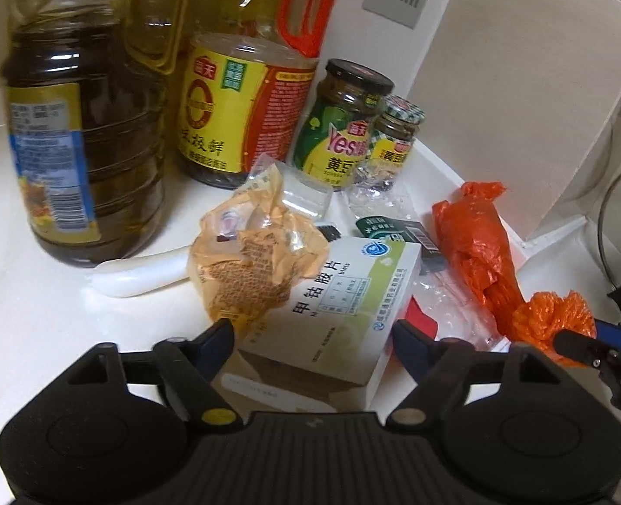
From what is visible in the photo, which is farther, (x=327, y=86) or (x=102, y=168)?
(x=327, y=86)

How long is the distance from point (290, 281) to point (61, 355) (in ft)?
0.460

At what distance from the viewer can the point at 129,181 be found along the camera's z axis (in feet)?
0.535

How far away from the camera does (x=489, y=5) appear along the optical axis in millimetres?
231

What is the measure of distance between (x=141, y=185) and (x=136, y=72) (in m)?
0.069

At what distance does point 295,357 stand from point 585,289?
0.514 m

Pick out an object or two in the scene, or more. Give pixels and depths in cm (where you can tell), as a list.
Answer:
- white medicine box [349, 301]
- white tube [135, 270]: 17.7 cm
- white counter [39, 318]: 14.5 cm
- crumpled yellow wrapper [252, 257]: 15.5 cm

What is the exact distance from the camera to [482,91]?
27.6cm

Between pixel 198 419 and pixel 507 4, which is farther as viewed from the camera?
pixel 507 4

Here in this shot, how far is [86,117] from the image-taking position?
0.381ft

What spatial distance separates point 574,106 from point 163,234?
1.183ft

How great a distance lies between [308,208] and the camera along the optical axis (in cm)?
23.8

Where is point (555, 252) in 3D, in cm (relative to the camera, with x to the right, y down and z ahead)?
(35.8, 0.0, 38.0)

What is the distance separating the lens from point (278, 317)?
0.492 ft

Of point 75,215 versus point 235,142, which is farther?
point 235,142

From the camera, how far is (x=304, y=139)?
29.3 cm

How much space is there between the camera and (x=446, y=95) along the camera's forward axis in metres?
0.314

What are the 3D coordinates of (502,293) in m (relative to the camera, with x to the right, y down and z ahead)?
(0.166, 0.036, 0.247)
